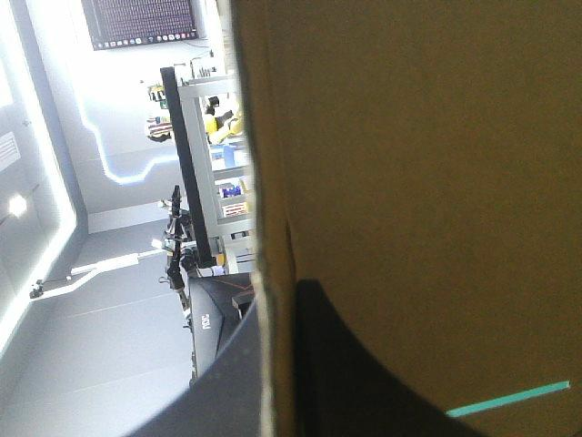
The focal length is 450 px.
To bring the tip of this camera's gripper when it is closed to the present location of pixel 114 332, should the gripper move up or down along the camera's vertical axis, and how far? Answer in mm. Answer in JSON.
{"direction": "down", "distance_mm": 1142}

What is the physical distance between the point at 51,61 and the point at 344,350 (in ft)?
17.896

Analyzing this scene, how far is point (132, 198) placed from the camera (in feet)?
17.796

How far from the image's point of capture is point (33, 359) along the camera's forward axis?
12.068 feet

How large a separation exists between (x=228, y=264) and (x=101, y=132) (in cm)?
356.4

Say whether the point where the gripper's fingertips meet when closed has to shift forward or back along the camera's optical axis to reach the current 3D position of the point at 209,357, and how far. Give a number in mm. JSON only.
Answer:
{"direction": "forward", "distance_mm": 1530}

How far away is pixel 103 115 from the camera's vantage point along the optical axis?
16.488 feet

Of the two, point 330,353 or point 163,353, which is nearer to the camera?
point 330,353

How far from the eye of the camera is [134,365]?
355.3 centimetres

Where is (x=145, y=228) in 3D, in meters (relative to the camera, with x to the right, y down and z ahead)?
(-1.682, 0.381, 5.371)

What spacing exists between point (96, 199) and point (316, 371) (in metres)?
5.726

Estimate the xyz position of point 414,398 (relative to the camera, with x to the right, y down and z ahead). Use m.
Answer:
(0.019, 0.030, 0.068)

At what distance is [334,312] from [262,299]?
0.054 ft

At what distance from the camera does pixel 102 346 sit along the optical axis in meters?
3.757

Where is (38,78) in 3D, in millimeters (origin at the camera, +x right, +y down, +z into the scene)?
(-2537, -1199, 4641)

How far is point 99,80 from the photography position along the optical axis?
490.0 centimetres

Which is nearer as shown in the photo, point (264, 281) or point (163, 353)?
point (264, 281)

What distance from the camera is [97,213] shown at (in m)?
5.421

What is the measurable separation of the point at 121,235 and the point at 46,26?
7.622ft

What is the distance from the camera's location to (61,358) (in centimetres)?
367.1

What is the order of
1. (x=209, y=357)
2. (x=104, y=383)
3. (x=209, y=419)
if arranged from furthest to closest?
1. (x=104, y=383)
2. (x=209, y=357)
3. (x=209, y=419)

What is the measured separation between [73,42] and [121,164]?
137.2 cm

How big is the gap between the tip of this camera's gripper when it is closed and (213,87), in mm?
1749

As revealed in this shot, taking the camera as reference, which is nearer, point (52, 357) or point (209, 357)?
point (209, 357)

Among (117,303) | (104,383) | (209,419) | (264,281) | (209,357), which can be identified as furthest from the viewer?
(117,303)

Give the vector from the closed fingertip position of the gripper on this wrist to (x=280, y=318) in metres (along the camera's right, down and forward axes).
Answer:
(-0.003, -0.005, -0.024)

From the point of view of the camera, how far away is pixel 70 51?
4740 mm
